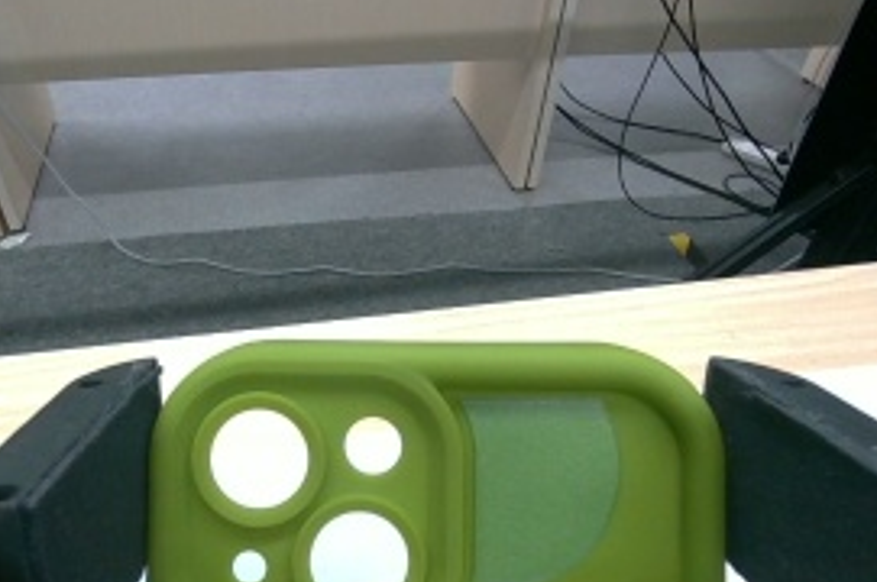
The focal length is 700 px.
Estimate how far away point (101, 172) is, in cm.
175.7
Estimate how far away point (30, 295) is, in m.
1.408
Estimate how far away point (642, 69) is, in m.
2.223
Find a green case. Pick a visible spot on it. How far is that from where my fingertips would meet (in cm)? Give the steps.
Where the fingertips would meet: pixel (431, 396), depth ≈ 11.4 cm
Green case: pixel (435, 506), depth ≈ 8.1 cm
Ahead = object depth - fingertip depth = 8.1 - 11.4 = -3.3 cm
Right of the fingertips ≈ -0.2 cm
Down from the fingertips ≈ 1.0 cm
Straight-line distance = √(ahead² + right² + down²) = √((-3.3)² + (-0.2)² + 1.0²) = 3.5 cm
